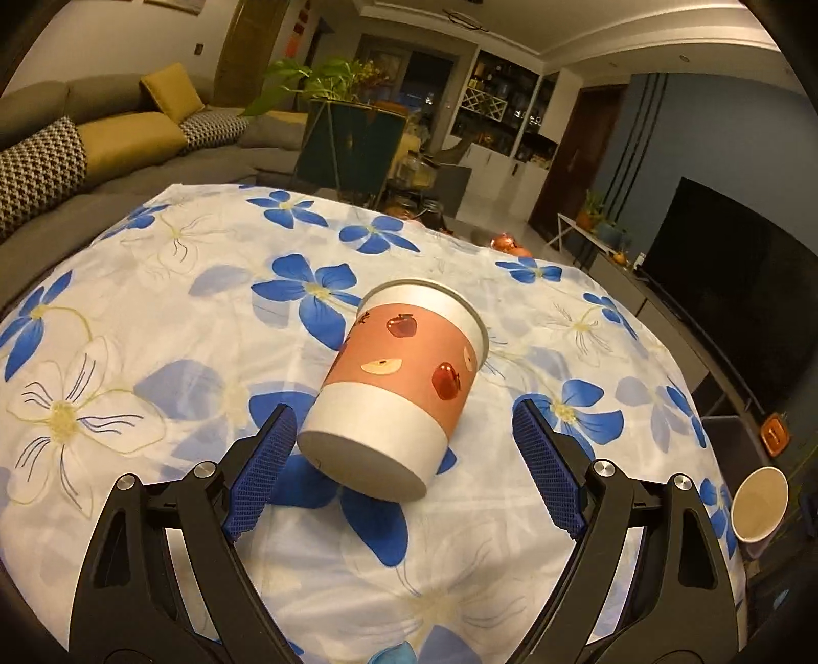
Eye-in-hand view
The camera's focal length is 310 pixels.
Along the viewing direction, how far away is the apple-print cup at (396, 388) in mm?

100 millimeters

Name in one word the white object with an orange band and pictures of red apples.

Cup

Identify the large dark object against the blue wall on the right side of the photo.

It is a flat-screen television.

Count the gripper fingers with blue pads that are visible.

There are two gripper fingers with blue pads.

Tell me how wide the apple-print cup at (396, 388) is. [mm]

51 millimeters

